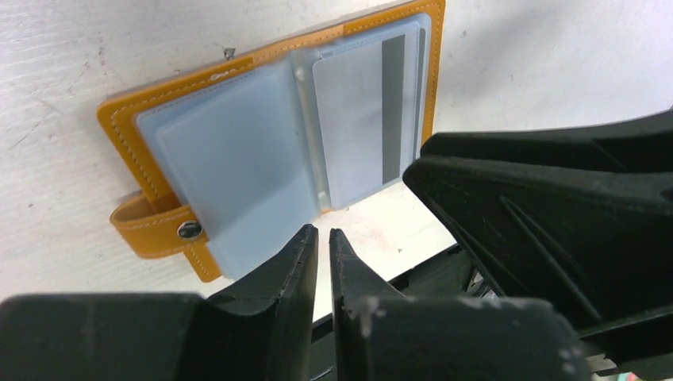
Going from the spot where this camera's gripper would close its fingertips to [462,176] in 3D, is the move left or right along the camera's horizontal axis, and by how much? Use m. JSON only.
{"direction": "right", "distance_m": 0.052}

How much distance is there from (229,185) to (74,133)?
0.06m

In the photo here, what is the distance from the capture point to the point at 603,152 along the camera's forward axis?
125 mm

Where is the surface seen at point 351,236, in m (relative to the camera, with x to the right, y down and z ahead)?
(0.012, 0.030, 0.245)

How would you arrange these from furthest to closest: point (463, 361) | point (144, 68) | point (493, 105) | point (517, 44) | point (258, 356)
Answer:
point (493, 105) > point (517, 44) > point (144, 68) > point (258, 356) > point (463, 361)

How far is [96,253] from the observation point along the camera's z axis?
0.495 feet

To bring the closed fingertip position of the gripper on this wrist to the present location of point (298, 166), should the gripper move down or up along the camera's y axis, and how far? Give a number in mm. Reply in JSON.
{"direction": "up", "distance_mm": 31}

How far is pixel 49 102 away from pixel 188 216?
0.06m

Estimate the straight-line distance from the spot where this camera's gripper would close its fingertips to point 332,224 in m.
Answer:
0.07

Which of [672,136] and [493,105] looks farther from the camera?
[493,105]

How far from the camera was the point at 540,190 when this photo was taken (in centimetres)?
11.3

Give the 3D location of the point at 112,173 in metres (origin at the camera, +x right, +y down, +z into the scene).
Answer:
(-0.089, -0.009, 0.135)

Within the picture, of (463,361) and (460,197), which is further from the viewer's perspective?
(460,197)

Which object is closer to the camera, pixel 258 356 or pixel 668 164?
pixel 258 356

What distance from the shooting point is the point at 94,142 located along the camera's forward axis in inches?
4.96

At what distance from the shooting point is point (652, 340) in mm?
115

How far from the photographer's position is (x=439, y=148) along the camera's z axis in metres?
0.15

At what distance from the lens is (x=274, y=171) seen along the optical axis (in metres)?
0.16

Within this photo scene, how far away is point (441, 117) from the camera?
22.2 centimetres

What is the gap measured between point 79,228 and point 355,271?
12.1 centimetres

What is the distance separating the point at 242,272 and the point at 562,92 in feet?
0.96

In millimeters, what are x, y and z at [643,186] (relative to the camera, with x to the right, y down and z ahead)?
(91, -3, 100)

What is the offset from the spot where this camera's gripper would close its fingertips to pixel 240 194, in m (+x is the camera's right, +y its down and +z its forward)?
(-0.037, -0.017, 0.003)

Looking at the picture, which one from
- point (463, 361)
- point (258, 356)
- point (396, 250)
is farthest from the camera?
point (396, 250)

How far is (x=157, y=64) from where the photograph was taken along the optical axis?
122 mm

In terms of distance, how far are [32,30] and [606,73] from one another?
0.40 metres

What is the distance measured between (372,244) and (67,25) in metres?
0.22
